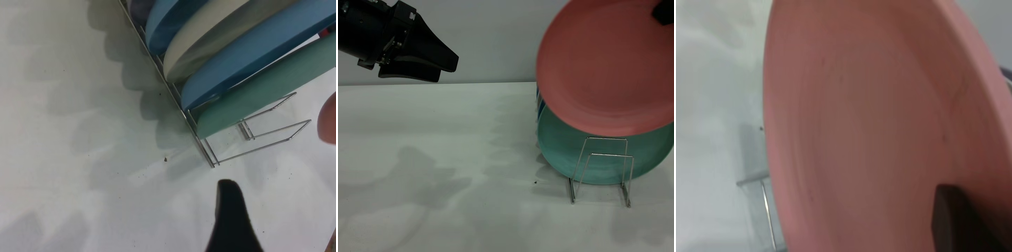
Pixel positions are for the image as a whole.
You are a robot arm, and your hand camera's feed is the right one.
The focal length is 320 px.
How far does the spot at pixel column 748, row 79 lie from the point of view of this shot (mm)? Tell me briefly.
Approximately 418 mm.

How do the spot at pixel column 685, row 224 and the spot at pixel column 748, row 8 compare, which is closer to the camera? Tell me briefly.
The spot at pixel column 685, row 224 is closer.

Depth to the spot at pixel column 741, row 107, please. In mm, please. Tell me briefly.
That's 402 mm.

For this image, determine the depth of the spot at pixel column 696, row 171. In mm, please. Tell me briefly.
Approximately 358 mm.

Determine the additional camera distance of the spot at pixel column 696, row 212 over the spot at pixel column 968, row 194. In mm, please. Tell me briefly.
Around 226 mm deeper.

